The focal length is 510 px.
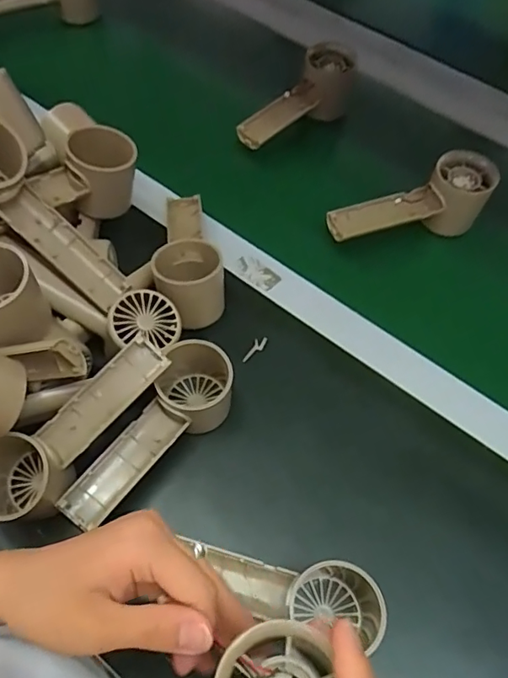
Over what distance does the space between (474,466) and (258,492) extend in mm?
168

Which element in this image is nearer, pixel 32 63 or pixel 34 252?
pixel 34 252

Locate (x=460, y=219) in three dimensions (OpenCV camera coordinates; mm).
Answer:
(197, -109, 519)

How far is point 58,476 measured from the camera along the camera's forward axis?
33.5 cm

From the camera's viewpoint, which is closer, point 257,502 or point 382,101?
point 257,502

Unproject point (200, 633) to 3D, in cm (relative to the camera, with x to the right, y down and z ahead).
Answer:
(-2.3, 12.9, 20.4)

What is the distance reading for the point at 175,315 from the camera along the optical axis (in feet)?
1.294

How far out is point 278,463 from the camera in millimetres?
403

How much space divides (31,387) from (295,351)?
21.6cm

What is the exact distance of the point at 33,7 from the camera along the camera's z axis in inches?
27.28

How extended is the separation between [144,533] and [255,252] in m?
0.332

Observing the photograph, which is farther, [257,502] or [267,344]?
[267,344]

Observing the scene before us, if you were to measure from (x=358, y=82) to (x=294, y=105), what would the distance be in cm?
7.6

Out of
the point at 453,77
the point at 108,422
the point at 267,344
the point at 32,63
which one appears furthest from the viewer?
the point at 32,63

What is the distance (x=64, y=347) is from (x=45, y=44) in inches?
24.35

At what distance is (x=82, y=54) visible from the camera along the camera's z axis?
0.828m

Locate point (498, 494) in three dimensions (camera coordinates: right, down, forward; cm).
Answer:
(18.3, 11.9, 37.5)

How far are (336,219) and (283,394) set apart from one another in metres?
0.181

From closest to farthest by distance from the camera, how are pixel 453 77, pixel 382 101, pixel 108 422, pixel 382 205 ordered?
1. pixel 108 422
2. pixel 382 205
3. pixel 382 101
4. pixel 453 77

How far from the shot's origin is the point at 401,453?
0.398 meters

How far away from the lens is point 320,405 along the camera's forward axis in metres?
0.423

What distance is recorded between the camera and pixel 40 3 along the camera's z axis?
695mm

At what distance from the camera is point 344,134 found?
0.642m
